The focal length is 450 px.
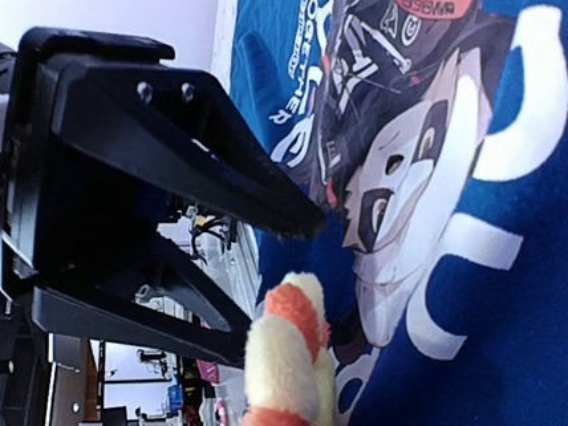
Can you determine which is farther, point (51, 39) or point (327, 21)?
point (327, 21)

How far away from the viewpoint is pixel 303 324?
0.07 meters

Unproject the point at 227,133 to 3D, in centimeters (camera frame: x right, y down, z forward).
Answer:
(-1.7, -2.4, 13.6)

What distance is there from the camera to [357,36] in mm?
181

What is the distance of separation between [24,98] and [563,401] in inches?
6.40

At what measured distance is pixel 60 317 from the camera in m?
0.14

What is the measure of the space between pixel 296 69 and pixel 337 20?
0.07m

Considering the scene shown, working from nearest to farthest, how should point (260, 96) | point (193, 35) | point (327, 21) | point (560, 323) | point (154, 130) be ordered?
point (560, 323)
point (154, 130)
point (327, 21)
point (260, 96)
point (193, 35)

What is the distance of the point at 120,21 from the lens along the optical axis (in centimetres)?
69.7

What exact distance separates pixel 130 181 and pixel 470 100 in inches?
4.78

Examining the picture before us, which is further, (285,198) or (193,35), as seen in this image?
(193,35)

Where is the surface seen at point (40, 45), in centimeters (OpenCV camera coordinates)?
(-7.2, -5.0, 11.5)

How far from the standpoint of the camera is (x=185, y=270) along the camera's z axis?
16.1 centimetres

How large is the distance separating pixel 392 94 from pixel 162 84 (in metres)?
0.08

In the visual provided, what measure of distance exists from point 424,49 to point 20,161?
13.3 cm

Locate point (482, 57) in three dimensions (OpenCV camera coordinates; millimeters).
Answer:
(54, -42, 111)

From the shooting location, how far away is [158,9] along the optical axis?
70.5cm

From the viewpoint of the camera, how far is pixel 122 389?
385.0 cm

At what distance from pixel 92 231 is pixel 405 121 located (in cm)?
11.6

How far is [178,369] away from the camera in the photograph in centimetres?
377.4

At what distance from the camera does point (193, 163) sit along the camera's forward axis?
0.360ft

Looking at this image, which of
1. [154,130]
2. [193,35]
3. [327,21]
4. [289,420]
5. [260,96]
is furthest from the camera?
[193,35]

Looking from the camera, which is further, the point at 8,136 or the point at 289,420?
the point at 8,136
